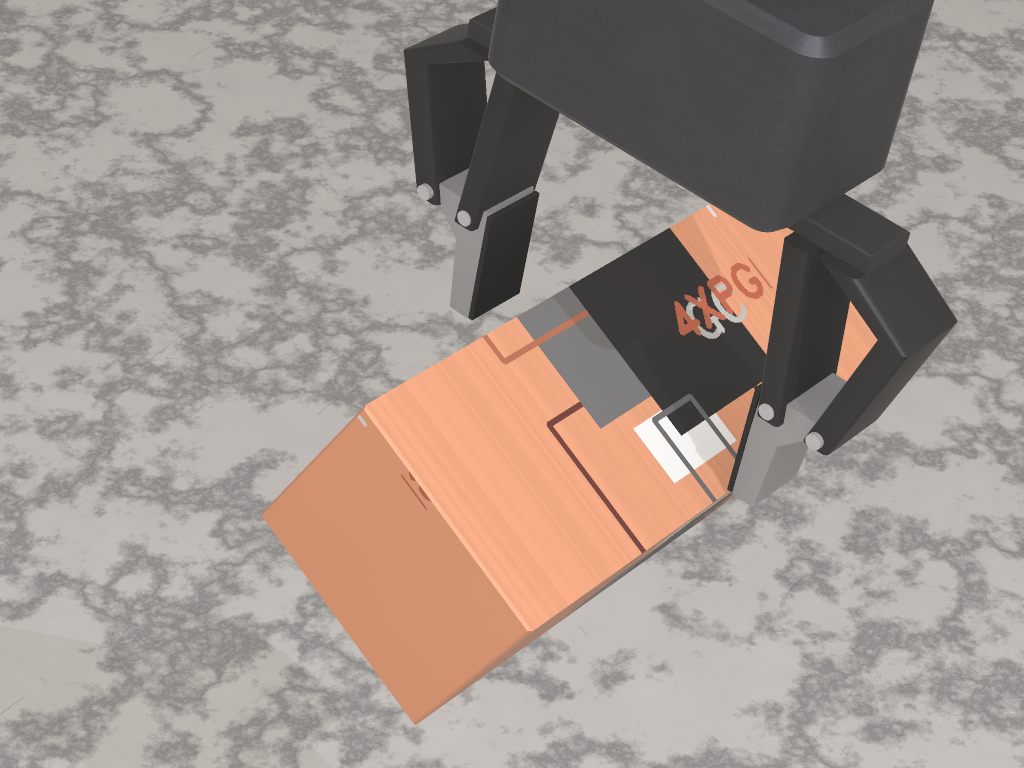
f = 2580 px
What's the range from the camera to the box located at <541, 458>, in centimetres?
Around 65.9 centimeters.
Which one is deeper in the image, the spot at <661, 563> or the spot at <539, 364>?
The spot at <661, 563>.
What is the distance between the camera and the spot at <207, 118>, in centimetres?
Around 232.8 centimeters.
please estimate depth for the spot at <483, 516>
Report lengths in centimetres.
Around 64.1 centimeters.
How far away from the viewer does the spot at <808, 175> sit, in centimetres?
Around 61.1 centimeters.
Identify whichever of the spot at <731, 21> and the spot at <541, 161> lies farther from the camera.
The spot at <541, 161>.
